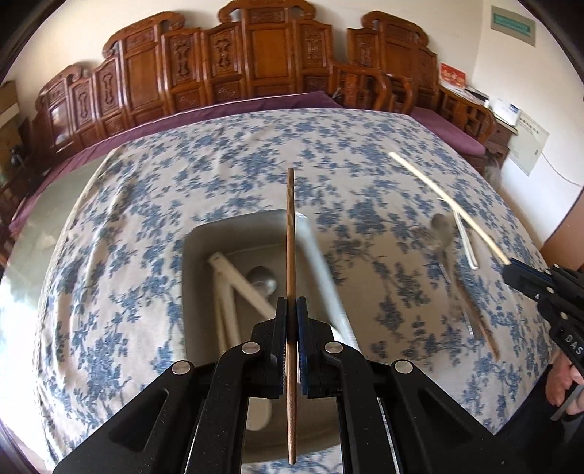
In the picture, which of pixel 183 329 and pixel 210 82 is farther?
pixel 210 82

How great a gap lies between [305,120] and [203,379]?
57.5 centimetres

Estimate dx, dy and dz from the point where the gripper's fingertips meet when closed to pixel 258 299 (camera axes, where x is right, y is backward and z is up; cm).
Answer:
(-2.9, -6.5, -1.1)

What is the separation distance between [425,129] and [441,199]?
0.404 metres

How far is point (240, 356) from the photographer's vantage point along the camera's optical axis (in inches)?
2.99

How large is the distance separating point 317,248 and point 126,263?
251mm

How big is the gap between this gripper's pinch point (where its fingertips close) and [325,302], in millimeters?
96

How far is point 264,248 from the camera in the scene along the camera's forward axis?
0.254 metres

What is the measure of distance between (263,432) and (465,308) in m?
0.258

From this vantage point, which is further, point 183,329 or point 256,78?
point 256,78

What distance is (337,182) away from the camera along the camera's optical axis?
33.9 cm

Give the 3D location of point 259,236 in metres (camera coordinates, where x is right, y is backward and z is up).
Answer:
(-0.035, -0.241, 0.013)

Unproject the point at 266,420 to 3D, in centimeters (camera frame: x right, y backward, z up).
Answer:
(-2.0, -14.1, -13.8)

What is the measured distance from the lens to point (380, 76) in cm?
58.2

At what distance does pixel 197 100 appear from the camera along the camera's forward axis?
937mm

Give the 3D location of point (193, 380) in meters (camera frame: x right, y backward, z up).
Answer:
(-0.035, -0.064, -0.047)

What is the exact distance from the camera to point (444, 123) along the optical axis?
0.914 m

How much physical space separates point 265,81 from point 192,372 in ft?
4.238

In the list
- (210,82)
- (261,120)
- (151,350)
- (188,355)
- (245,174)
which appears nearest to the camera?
(188,355)

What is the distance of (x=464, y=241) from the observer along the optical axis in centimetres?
26.8

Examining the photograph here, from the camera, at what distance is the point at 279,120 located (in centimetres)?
50.0

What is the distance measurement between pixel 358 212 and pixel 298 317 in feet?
0.765

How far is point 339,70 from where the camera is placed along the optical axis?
860 mm

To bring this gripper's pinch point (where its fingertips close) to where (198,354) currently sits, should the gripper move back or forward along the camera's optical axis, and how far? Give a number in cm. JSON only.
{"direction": "forward", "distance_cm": 2.6}

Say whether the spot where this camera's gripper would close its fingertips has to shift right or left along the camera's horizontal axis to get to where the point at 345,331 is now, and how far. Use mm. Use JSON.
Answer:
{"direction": "right", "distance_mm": 41}

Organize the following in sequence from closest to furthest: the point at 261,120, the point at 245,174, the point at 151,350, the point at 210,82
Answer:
the point at 151,350 < the point at 245,174 < the point at 261,120 < the point at 210,82

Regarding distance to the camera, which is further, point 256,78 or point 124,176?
point 256,78
